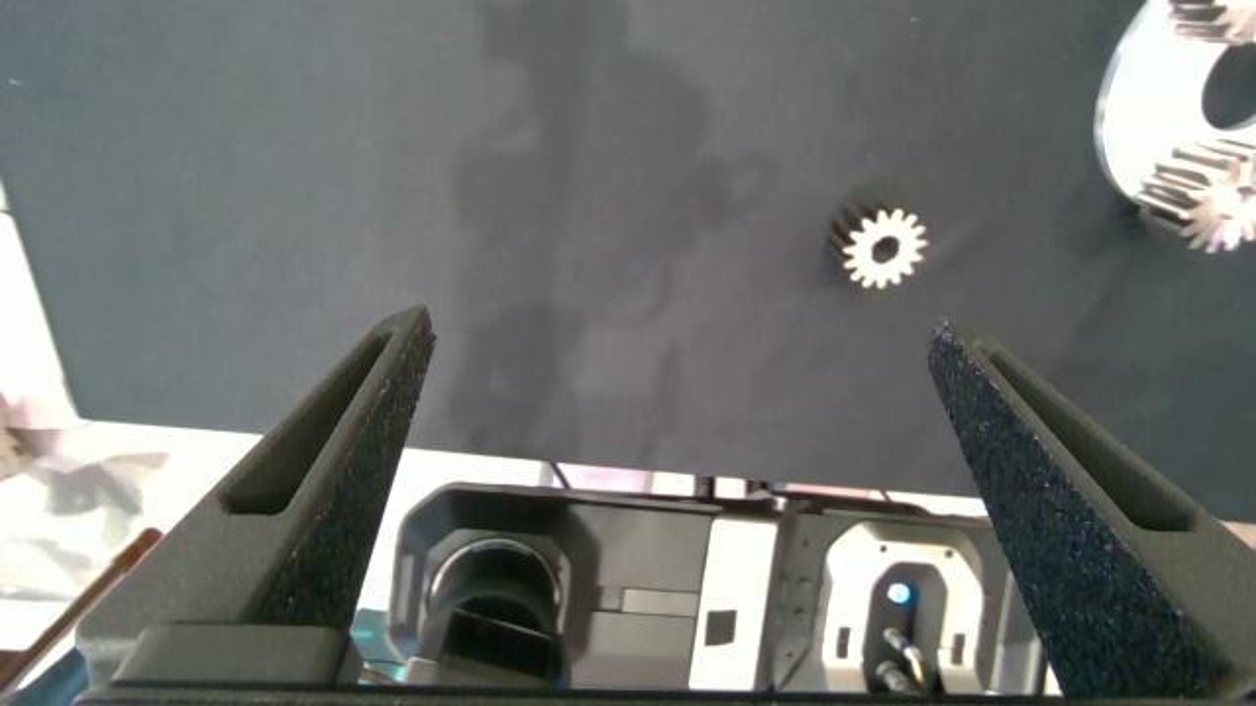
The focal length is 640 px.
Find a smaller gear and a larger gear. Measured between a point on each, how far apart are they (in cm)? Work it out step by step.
Smaller gear: pixel (878, 244), depth ≈ 33.0 cm
Larger gear: pixel (1198, 197), depth ≈ 30.4 cm
Difference across the image ≈ 14.5 cm
Depth difference = 33.0 − 30.4 = 2.6 cm
Total distance = √(difference across the image² + depth difference²) = √(14.5² + 2.6²) = 14.7 cm
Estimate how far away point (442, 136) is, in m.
0.302
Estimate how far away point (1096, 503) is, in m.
0.080
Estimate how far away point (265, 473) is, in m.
0.084
